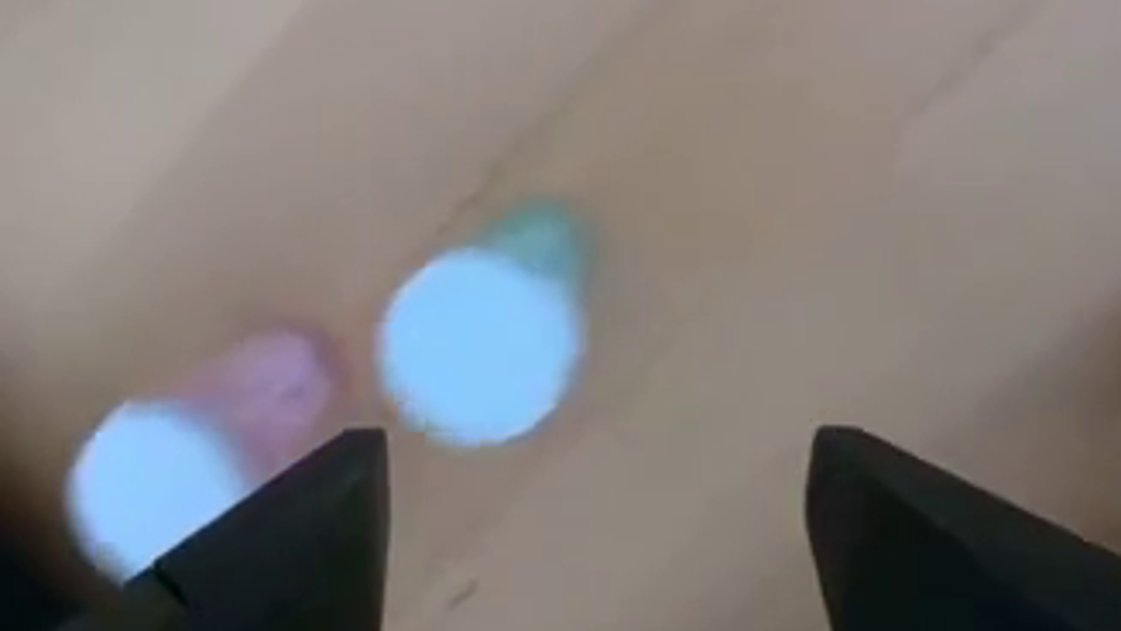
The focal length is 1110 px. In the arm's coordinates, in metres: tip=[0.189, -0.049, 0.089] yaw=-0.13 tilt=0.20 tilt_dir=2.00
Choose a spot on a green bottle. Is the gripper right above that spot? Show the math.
Green bottle: pixel (488, 334)
Where the gripper would land: (604, 292)
Offset right in the picture ~ -0.015 m
Offset up in the picture ~ 0.005 m, after correcting for the viewing angle (in raw pixels, the point is below the landing spot)
Picture right, in the arm's axes = (cos(yaw), sin(yaw)) = (cos(-0.13), sin(-0.13)) = (0.992, -0.130)
Picture up, in the arm's axes = (-sin(yaw), cos(yaw)) = (0.130, 0.992)
Move = offset right * picture right + offset up * picture up = -0.015 * (0.992, -0.130) + 0.005 * (0.130, 0.992) = (-0.014, 0.007) m
Goal = tip + move = (0.189, -0.049) + (-0.014, 0.007) = (0.175, -0.042) m
Distance to move = sqrt((-0.014)**2 + 0.007**2) = 0.016 m
Lined up (within 0.02 m)? 0.016 < 0.02, so yes
